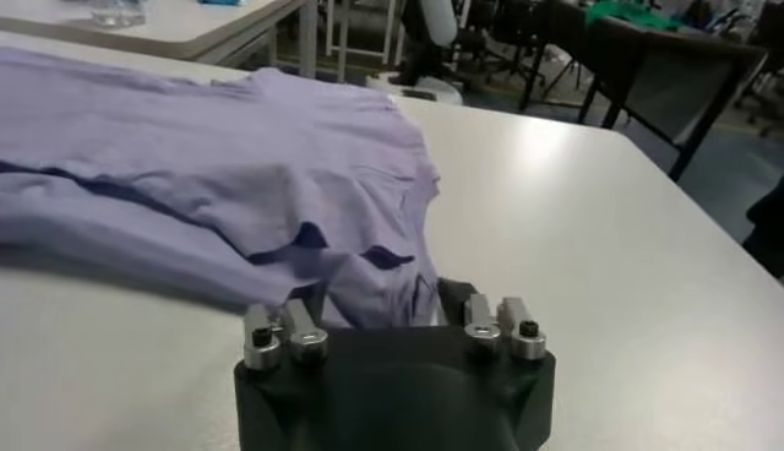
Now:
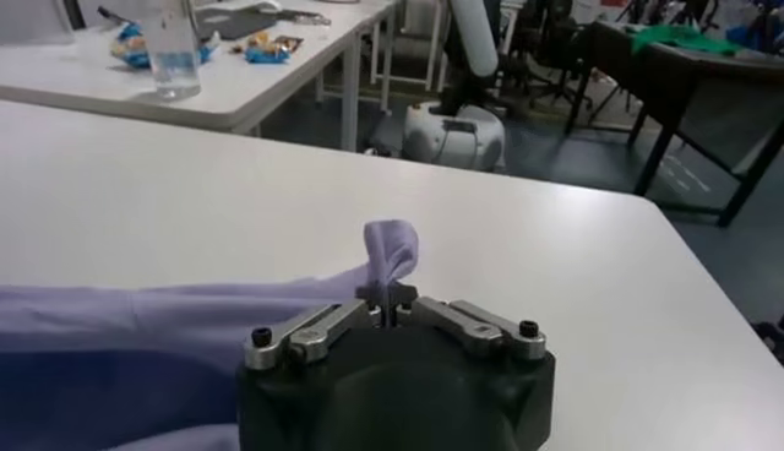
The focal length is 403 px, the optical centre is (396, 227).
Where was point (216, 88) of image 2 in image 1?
[164, 21]
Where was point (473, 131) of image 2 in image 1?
[432, 99]
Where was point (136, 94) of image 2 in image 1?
[68, 20]
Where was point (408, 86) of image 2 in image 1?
[365, 59]
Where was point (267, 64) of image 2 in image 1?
[221, 5]
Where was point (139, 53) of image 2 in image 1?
out of view
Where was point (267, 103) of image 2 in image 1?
[223, 43]
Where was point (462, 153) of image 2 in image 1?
hidden
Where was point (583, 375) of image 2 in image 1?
[577, 269]
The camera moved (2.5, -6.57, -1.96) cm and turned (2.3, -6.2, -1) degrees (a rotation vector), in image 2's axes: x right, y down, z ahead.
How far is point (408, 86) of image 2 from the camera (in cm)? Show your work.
Match in image 1: (365, 59)
Lens distortion: small
Corrected for the turn = (365, 59) rotated by (-2.3, 6.2, 1) degrees = (412, 78)
Disparity in y = 78 - 86 = -8 px, too small to triangulate
Depth by eye ~ 351.9 cm
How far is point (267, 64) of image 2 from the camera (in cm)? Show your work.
Match in image 1: (221, 5)
Lens distortion: small
Corrected for the turn = (221, 5) rotated by (-2.3, 6.2, 1) degrees = (277, 31)
Disparity in y = 31 - 64 = -33 px
Pixels from centre = 31 - 227 = -196 px
Depth = (focal length * move down - pixels from centre * move ahead) / disparity = (403 * (-6.57) - (-196) * (-1.96)) / (-33) = (-2647.71 - 384.16) / (-33) = -3031.87 / (-33) = 91.9 cm
